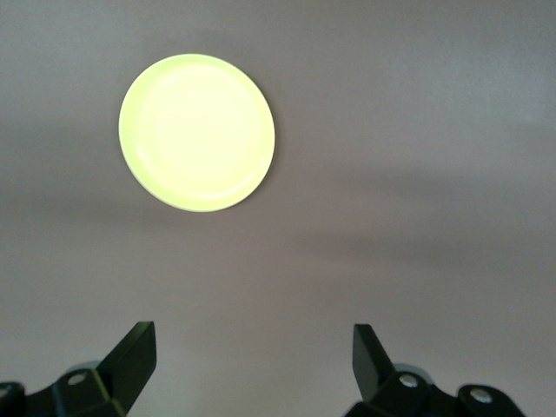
Let me check the distance from the yellow plate at 197,133 to the point at 197,76. Answer in centimeters. Answer: 6.7 centimetres.
Distance from camera: which is greater, the point at 506,347 or the point at 197,76? Answer: The point at 506,347.
From this vantage point, how far off is the yellow plate at 197,133? Answer in centimeters. Answer: 41.5 centimetres.
When you look at this photo, can you tell me which of the two, the point at 155,67 or the point at 172,396, is positioned farther away from the camera that took it? Answer: The point at 172,396.
I need to know: is the point at 346,201 over 30 centimetres from the camera? Yes or no? Answer: Yes.
What distance separates the point at 309,101 from the camera? Answer in centimeters. Answer: 40.8 centimetres.
Taking depth into account, what's the distance between the point at 346,201 and the point at 309,101? Answer in centimeters. Answer: 13.7 centimetres.
